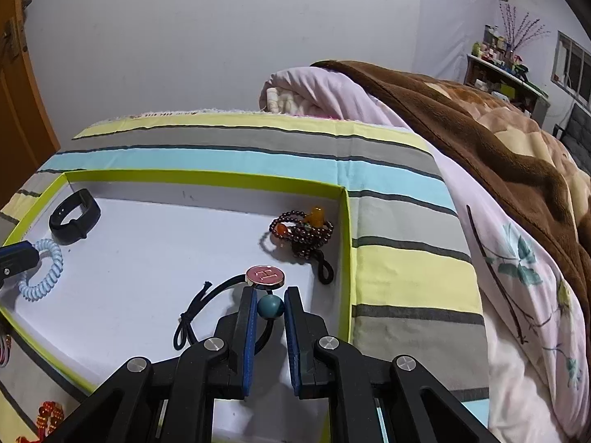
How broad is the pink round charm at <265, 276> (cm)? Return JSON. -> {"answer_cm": 2.0}
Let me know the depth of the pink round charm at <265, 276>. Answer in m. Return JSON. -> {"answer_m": 0.128}
